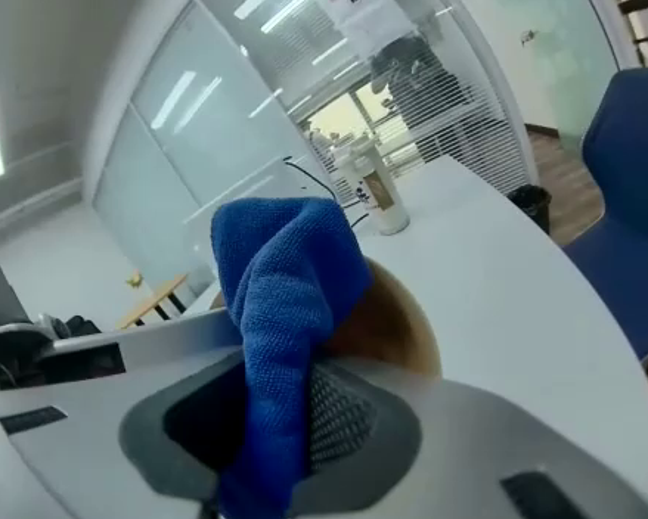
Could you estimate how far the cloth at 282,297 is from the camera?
The cloth at 282,297 sits about 0.079 m away.

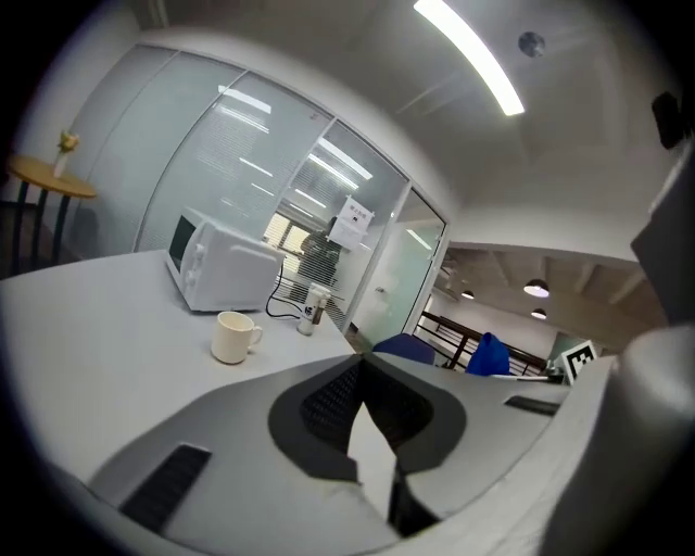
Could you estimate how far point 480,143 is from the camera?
Point 480,143 sits about 1.642 m away.

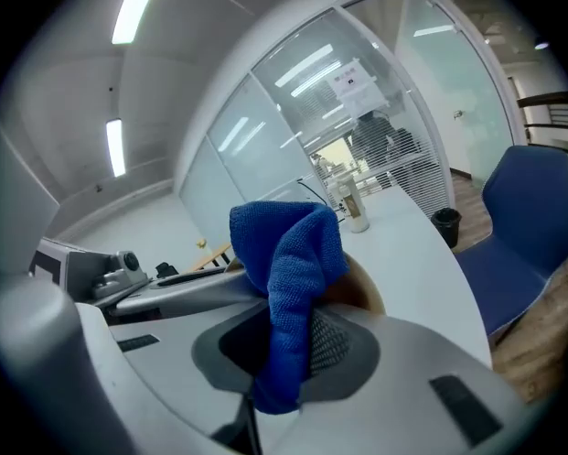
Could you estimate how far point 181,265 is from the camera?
Point 181,265 sits about 2.834 m away.

